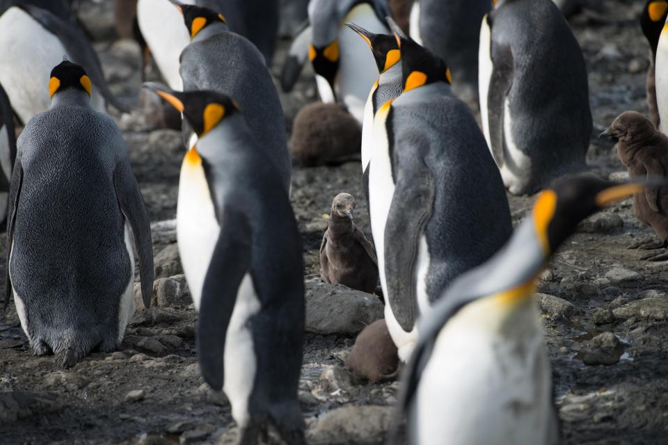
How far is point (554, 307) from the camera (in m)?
9.04
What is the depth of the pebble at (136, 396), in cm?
781.6
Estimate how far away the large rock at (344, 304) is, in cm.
894.5
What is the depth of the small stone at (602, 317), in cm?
875.8
